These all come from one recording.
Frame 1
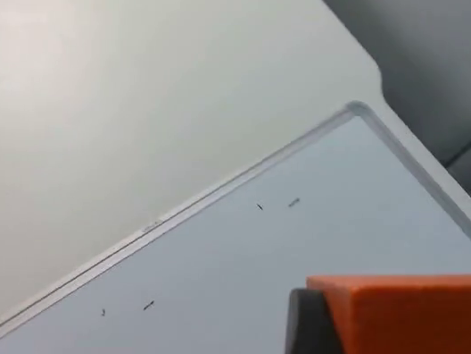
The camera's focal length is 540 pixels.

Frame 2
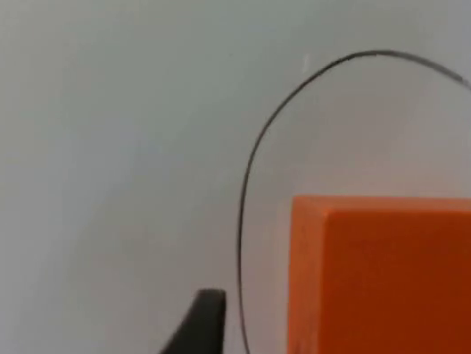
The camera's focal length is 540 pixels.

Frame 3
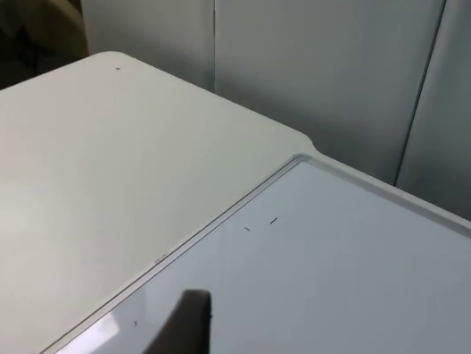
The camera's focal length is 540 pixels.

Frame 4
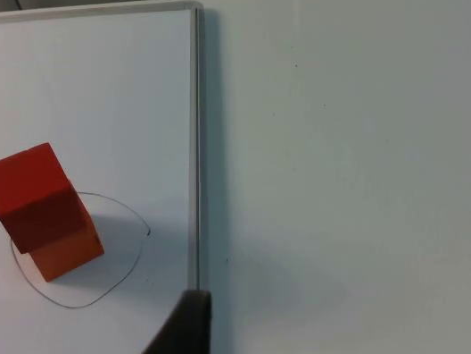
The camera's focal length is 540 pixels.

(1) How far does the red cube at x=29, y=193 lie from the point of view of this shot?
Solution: Around 371mm.
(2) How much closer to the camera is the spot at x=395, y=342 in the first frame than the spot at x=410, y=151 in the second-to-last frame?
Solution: 730mm.
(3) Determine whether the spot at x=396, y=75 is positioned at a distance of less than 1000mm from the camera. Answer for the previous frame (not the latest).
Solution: Yes.
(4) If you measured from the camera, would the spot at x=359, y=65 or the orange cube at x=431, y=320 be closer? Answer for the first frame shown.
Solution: The orange cube at x=431, y=320.
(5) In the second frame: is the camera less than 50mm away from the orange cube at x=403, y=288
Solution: No.
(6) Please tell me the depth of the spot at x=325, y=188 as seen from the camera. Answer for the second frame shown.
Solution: Around 151mm.
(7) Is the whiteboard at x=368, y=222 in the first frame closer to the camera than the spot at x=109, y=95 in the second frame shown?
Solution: No.
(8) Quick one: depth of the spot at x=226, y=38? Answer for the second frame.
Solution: Around 150mm.
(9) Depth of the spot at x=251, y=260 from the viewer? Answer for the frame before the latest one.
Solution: Around 644mm.
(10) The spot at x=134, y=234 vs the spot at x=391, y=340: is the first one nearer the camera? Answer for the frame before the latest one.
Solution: No.
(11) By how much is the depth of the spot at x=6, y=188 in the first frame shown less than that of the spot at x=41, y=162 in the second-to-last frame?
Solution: 253mm.
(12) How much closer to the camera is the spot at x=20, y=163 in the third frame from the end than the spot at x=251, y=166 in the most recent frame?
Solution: 353mm.
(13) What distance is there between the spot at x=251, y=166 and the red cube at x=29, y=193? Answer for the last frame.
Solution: Around 205mm.
